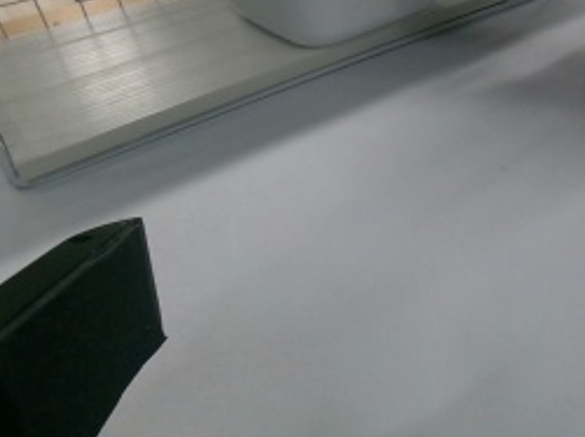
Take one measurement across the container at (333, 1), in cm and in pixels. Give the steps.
Real span ~ 12.2 cm
Edges: (237, 10), (427, 10)
Span in the image = 427 - 237 = 190 px
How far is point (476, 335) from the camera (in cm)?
17.9
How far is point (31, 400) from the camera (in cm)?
6.4
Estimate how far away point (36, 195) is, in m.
0.239
